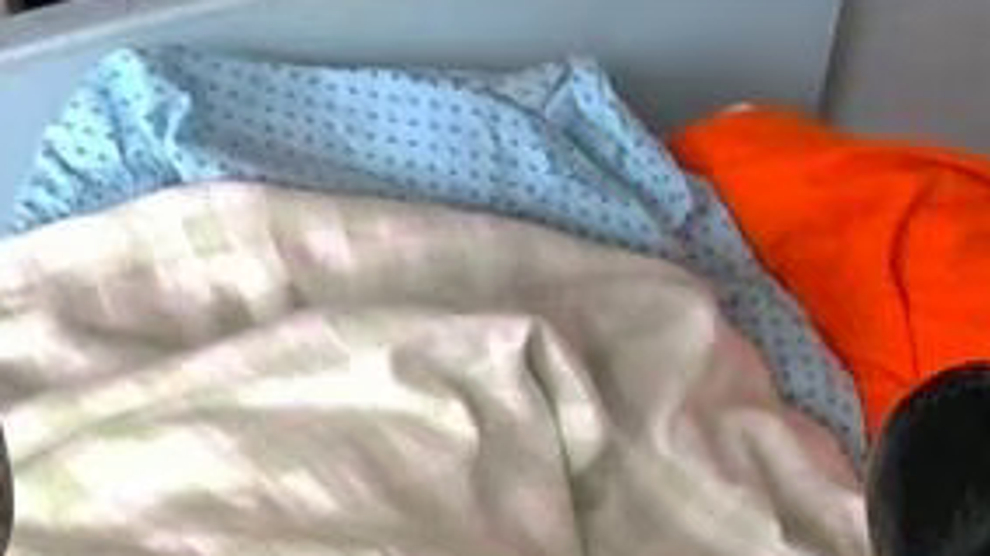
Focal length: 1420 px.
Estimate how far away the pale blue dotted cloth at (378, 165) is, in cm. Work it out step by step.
True size ≈ 22.5 cm
Edges: (86, 84), (767, 274)
Size in the image = sqrt((767 - 86)^2 + (274 - 84)^2) = 707 px
Depth = focal length * true size / size in the image = 1420 * 22.5 / 707 = 45.2 cm
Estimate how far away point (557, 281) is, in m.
0.423
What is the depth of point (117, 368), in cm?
36.7
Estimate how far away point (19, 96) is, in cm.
45.5
